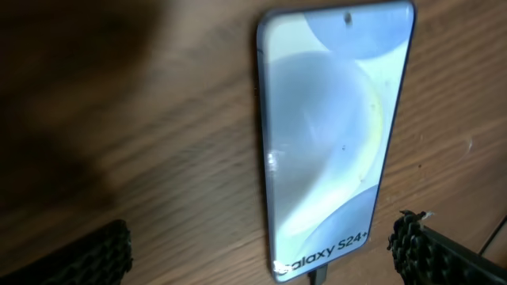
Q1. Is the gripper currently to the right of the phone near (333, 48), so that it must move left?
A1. no

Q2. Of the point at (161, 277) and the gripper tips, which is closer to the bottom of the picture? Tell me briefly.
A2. The point at (161, 277) is nearer the bottom of the picture than the gripper tips.

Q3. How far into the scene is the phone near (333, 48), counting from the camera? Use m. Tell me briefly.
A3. About 0.102 meters from the camera.

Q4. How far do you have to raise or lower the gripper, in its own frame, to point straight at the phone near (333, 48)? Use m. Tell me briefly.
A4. That's 0.061 meters up, gripper frame.

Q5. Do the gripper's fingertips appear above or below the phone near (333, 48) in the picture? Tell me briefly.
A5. The gripper's fingertips appear below the phone near (333, 48) in the picture.

